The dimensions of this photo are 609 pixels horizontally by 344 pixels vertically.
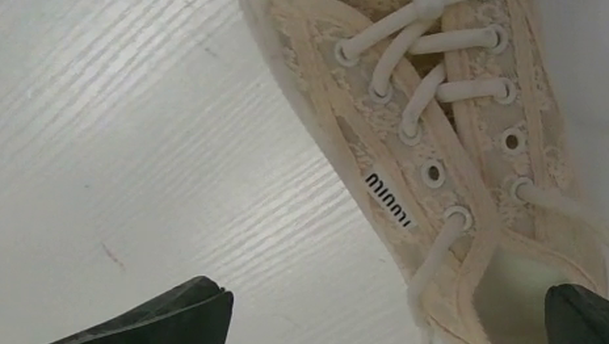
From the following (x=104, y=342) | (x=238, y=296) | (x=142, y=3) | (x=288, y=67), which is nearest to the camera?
(x=104, y=342)

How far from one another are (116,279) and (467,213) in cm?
18.5

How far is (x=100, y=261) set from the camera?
11.09 inches

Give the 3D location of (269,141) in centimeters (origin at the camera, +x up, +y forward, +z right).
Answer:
(1.3, 25.1, -1.4)

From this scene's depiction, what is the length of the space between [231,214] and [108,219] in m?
0.056

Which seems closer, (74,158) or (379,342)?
(74,158)

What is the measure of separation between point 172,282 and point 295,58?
144mm

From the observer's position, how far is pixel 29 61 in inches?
9.77

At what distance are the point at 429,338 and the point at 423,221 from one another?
0.128 metres

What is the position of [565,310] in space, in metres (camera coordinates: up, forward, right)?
(-0.032, 0.121, 0.060)

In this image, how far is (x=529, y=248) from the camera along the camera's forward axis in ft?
0.566

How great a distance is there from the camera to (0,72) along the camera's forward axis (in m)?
0.251

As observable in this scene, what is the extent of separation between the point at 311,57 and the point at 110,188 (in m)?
0.127

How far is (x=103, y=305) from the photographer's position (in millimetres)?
291

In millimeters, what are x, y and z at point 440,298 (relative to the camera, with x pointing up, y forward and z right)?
(-43, 185, 46)

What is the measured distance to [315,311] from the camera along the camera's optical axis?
11.13 inches

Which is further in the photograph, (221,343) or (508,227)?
(508,227)

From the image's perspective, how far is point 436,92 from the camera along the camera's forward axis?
0.173 metres

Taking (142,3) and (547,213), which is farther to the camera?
(142,3)

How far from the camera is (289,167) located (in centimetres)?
25.4

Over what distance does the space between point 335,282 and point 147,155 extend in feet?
0.338

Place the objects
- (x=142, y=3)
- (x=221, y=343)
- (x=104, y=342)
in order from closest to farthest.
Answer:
1. (x=104, y=342)
2. (x=221, y=343)
3. (x=142, y=3)

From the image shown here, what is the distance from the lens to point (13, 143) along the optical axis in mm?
263
